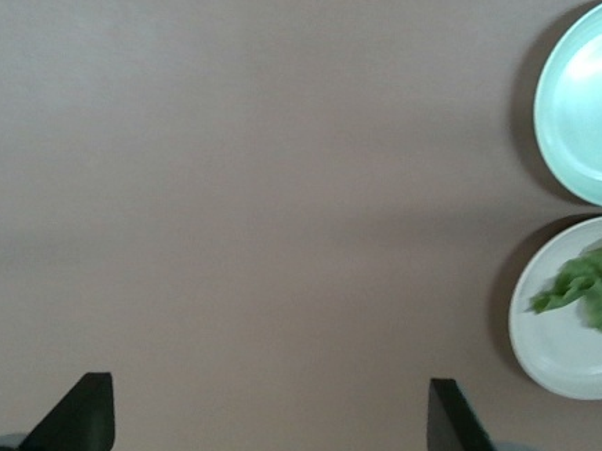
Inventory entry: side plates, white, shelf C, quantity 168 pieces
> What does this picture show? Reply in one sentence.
A plain tabletop seen from above, with a pale mint-green dish and a white plate of leafy greens at the right edge and two dark gripper fingers at the bottom.
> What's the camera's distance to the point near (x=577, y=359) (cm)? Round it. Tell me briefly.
Maybe 57 centimetres.
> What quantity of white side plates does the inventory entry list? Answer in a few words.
168 pieces
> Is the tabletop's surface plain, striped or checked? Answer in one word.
Plain
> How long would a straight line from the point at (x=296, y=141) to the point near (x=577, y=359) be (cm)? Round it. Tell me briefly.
Best guess: 38 centimetres.
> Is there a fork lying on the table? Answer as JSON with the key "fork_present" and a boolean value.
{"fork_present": false}
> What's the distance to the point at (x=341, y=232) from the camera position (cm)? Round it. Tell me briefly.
About 53 centimetres.
